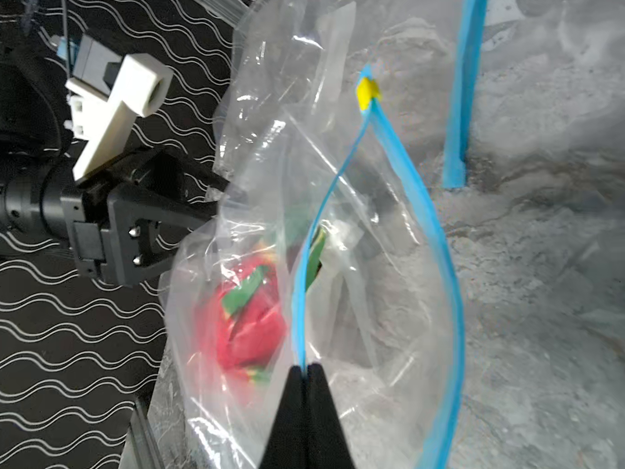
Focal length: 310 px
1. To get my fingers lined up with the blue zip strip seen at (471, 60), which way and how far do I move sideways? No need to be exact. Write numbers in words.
eleven centimetres right
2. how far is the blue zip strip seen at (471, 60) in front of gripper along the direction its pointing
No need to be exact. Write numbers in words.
seventeen centimetres
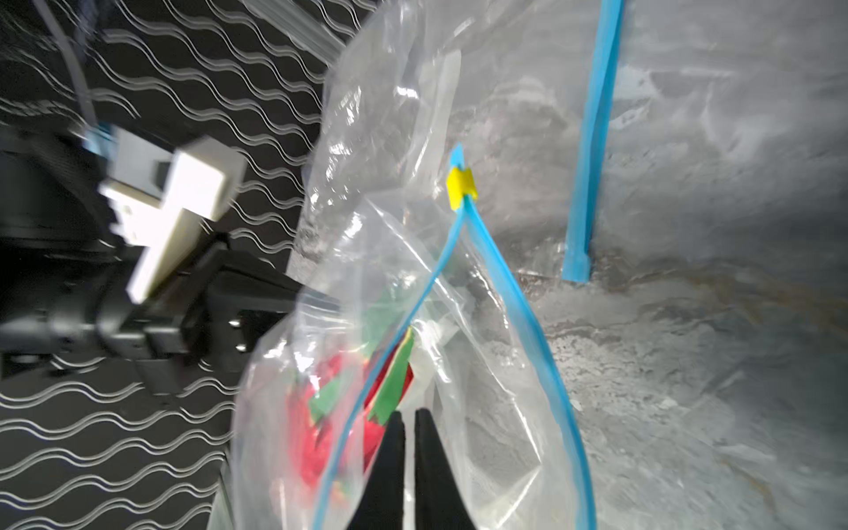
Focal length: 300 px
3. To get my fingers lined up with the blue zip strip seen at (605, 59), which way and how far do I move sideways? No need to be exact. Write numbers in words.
twelve centimetres right
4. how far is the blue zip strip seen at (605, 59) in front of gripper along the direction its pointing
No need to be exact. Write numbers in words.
seventeen centimetres
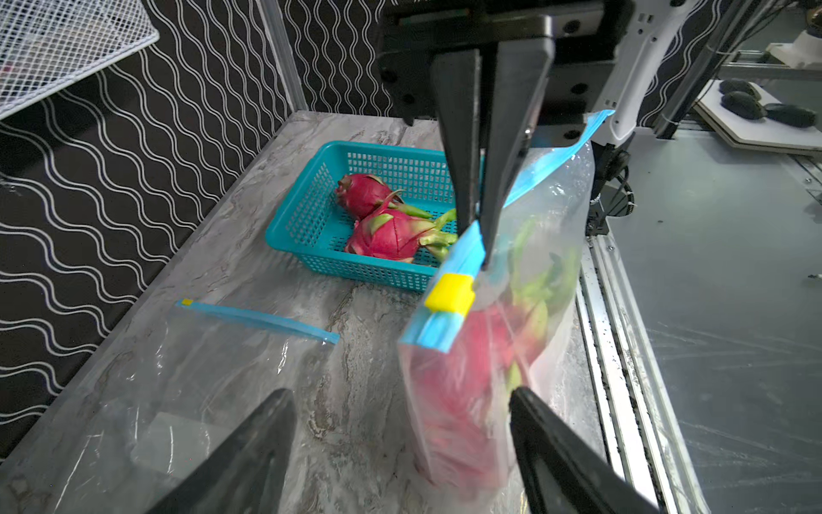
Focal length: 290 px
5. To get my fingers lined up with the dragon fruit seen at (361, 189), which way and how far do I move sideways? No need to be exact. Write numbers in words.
eight centimetres left
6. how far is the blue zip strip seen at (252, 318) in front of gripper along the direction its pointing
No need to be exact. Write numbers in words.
twenty-nine centimetres
